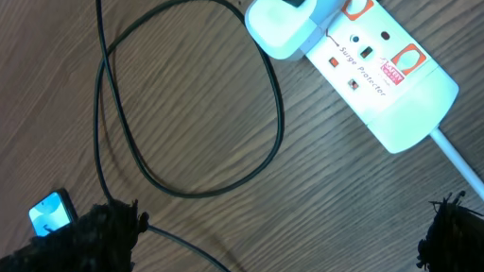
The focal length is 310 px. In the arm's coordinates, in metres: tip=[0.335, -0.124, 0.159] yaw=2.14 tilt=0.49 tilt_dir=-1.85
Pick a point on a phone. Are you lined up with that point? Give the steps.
Phone: pixel (53, 214)
Spot straight below the gripper: (355, 135)
Error right in the image ≈ -0.372 m
Error up in the image ≈ -0.124 m
Image right, in the arm's axes = (cos(yaw), sin(yaw)) = (cos(2.14), sin(2.14)) = (-0.539, 0.842)
Image up, in the arm's axes = (-sin(yaw), cos(yaw)) = (-0.842, -0.539)
Move = error right × image right + error up × image up = -0.372 × (-0.539, 0.842) + (-0.124) × (-0.842, -0.539) = (0.305, -0.246) m
Goal = tip + move = (0.335, -0.124) + (0.305, -0.246) = (0.640, -0.370) m
Length of the move = √(0.305² + (-0.246)²) = 0.392 m
Lined up (within 0.02 m)? 0.392 ≥ 0.02, so no
